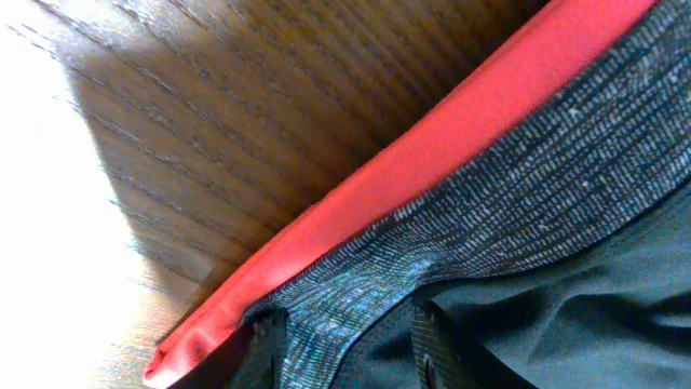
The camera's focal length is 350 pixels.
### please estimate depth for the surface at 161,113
6.1 cm

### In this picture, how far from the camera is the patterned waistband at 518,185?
7.8 cm

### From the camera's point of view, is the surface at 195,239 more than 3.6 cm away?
yes

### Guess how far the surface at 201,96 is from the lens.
6.1 cm

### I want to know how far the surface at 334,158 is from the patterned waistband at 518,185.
4.2 cm

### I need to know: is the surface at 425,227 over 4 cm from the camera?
yes

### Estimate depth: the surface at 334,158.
7.6 cm

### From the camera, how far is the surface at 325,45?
6.2 cm

